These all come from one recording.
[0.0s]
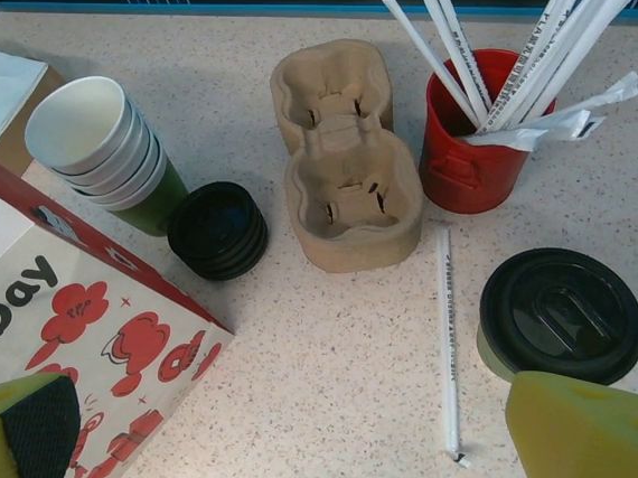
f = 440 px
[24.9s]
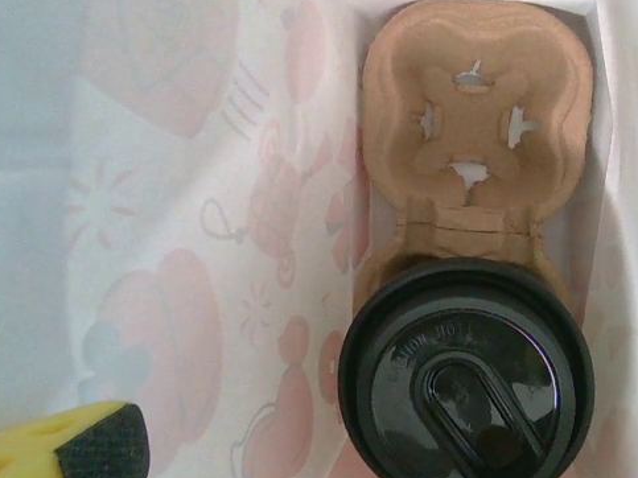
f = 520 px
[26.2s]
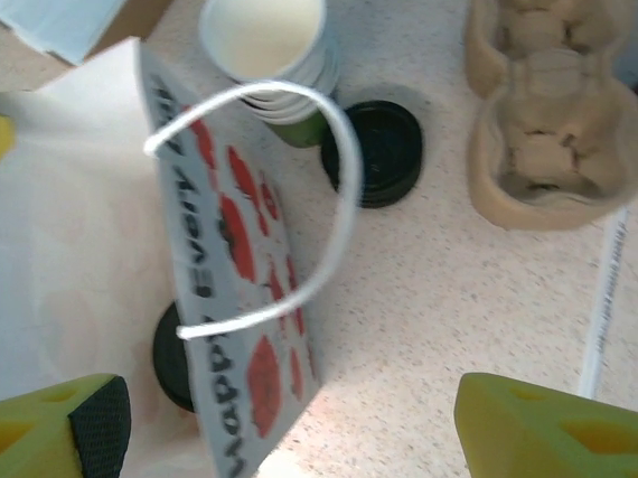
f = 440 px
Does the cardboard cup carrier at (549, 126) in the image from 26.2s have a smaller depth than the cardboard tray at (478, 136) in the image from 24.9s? no
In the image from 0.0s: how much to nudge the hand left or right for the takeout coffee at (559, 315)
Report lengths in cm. right 16.3 cm
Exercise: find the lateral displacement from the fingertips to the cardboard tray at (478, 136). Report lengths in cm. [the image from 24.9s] right 4.5 cm
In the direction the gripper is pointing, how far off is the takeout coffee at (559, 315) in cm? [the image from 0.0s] 14.3 cm
